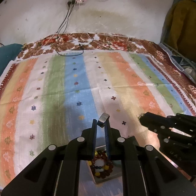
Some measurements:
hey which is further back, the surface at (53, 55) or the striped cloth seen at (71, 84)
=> surface at (53, 55)
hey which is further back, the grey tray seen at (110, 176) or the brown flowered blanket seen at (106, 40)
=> brown flowered blanket
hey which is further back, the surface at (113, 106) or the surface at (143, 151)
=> surface at (113, 106)
